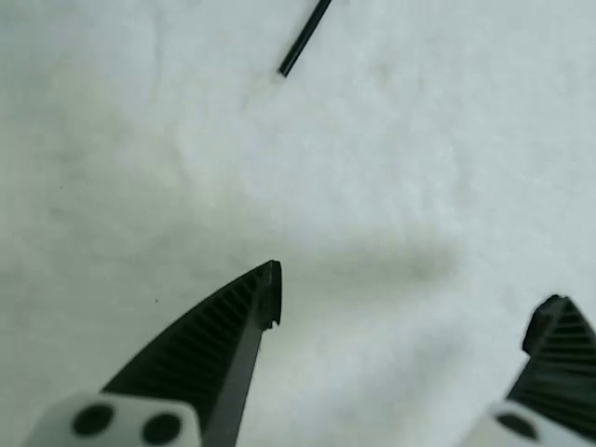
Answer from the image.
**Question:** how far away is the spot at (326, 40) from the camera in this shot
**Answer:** approximately 14.3 cm

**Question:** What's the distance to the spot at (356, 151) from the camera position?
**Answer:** approximately 14.4 cm

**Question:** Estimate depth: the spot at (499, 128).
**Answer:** approximately 14.3 cm

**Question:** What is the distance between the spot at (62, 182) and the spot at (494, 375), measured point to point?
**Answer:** approximately 16.1 cm

